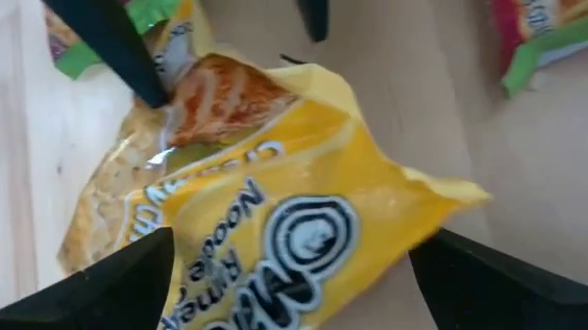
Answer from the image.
The packet at (542, 25) right of the gripper? Answer yes or no.
yes
